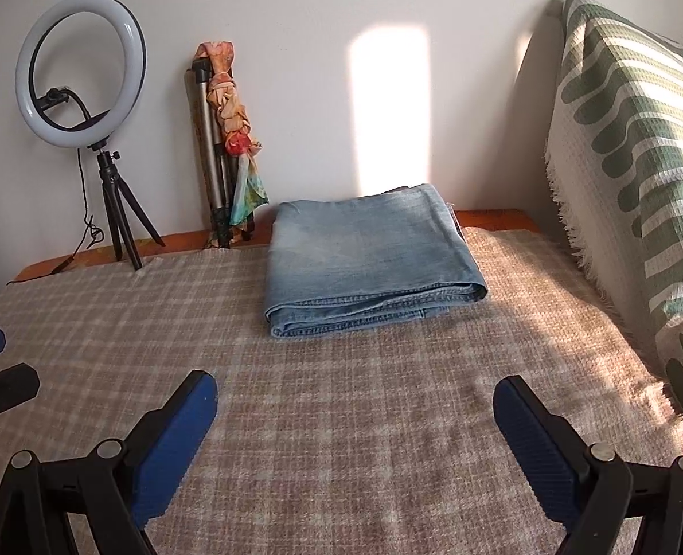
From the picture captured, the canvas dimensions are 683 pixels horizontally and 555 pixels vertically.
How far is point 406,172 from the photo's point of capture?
1.935ft

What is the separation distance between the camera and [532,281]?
1.427 ft

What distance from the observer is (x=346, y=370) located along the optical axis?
35.0 centimetres

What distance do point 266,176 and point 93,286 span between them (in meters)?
0.37

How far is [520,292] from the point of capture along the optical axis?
1.381ft

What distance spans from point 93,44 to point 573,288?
0.88 metres

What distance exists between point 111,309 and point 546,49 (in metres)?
0.83

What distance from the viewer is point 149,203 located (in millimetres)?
609

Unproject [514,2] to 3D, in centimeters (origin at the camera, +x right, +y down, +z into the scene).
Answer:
(27.7, -45.2, 39.7)

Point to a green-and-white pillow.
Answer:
[667, 191]

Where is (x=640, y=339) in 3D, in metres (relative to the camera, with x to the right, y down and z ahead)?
(0.381, 0.079, 0.329)

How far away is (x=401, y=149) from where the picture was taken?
0.56 metres

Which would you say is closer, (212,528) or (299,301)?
(212,528)

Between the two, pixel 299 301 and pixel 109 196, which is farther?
pixel 109 196

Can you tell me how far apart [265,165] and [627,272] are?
0.59 metres

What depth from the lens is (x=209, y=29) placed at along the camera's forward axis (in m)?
0.43

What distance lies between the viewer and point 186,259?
21.76 inches

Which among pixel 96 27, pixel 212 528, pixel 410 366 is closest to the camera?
pixel 212 528
